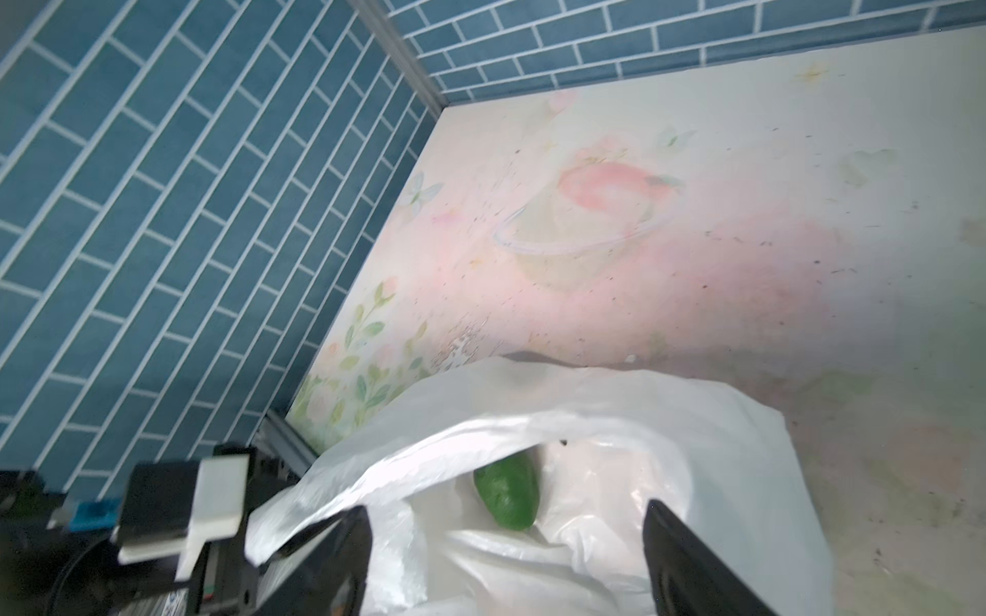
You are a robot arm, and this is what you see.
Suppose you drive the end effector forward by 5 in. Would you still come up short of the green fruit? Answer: yes
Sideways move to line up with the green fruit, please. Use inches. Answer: right by 0.3 in
